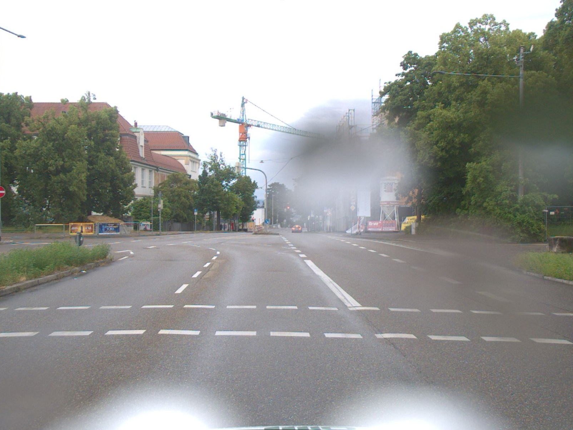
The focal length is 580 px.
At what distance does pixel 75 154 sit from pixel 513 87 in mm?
36013

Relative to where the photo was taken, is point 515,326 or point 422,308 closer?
point 515,326

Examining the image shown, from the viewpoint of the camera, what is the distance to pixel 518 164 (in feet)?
114

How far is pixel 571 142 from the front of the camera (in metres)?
20.0

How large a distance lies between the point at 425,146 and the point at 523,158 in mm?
6388

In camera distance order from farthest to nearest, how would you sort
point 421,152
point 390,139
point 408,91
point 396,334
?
point 390,139 > point 408,91 > point 421,152 > point 396,334

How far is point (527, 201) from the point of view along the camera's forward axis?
3387 centimetres

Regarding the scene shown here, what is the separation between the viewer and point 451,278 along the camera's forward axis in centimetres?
1522

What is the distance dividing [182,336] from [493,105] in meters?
34.1

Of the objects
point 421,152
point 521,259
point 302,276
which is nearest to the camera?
point 302,276

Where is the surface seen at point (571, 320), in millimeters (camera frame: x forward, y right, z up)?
(9178, 4487, -1578)

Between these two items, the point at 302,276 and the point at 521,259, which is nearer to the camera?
the point at 302,276

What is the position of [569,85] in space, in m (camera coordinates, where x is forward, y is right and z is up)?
(20.69, 10.10, 4.40)

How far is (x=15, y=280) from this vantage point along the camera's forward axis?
1237 cm

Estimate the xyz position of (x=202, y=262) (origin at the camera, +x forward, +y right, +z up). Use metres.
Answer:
(19.11, -2.80, -1.50)

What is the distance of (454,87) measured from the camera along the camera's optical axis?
1703 inches

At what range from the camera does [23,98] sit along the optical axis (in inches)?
2320

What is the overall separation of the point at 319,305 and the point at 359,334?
2635 mm

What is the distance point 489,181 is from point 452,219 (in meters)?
8.04

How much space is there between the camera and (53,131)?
49.1 metres

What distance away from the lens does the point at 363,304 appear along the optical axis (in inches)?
401

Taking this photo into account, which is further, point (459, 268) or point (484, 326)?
point (459, 268)

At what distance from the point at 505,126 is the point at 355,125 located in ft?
127
